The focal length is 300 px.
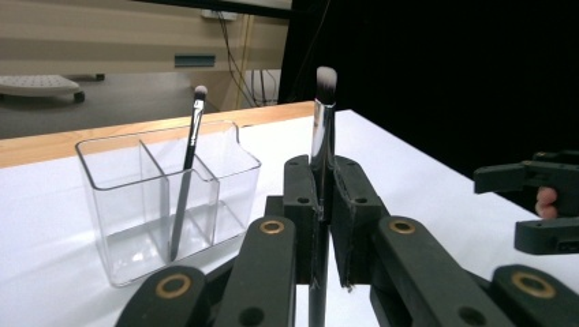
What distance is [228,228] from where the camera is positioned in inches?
11.08

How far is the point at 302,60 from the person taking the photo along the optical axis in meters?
1.540

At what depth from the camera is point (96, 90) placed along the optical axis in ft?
5.833

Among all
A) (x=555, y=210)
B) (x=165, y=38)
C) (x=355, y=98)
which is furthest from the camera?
(x=355, y=98)

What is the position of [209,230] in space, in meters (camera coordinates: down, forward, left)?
(0.061, 0.265, 0.072)

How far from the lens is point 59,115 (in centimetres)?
148.1

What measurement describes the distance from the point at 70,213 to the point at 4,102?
1.734 meters

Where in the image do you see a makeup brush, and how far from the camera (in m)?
[325, 123], 0.093 m

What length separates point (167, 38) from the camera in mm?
1347

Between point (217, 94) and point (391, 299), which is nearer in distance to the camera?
point (391, 299)

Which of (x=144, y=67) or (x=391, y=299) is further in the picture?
(x=144, y=67)

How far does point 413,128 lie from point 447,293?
139.8 centimetres

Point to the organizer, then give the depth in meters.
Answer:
[170, 198], 0.214 meters

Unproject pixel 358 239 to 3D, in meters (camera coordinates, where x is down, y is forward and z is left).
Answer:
(0.020, 0.080, -0.018)

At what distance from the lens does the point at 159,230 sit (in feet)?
0.739

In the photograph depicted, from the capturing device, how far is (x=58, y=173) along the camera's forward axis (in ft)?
1.040

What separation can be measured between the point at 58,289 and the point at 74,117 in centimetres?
160.8

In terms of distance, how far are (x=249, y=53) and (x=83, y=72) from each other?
0.819 meters

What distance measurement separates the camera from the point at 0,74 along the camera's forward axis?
105.6cm
